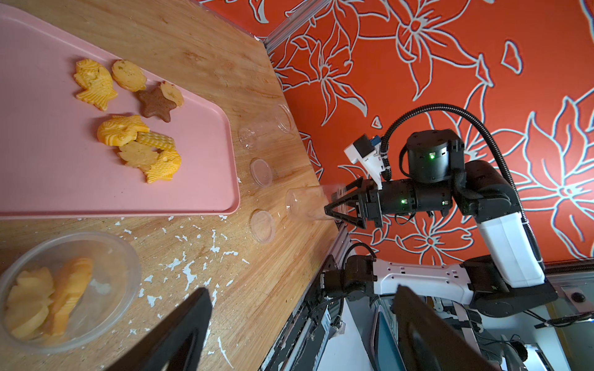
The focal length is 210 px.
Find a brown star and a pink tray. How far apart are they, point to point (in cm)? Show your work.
Brown star: pixel (157, 106), depth ≈ 32.0 cm
Pink tray: pixel (65, 174), depth ≈ 22.4 cm
Difference in the image plane ≈ 10.7 cm
Depth difference = 32.0 - 22.4 = 9.6 cm
Total distance = sqrt(difference in the image plane^2 + depth difference^2) = sqrt(10.7^2 + 9.6^2) = 14.4 cm
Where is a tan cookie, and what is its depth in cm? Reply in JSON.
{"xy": [128, 76], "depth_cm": 30.1}
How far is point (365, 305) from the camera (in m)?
0.761
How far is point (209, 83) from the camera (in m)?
0.464
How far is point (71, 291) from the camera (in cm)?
17.0
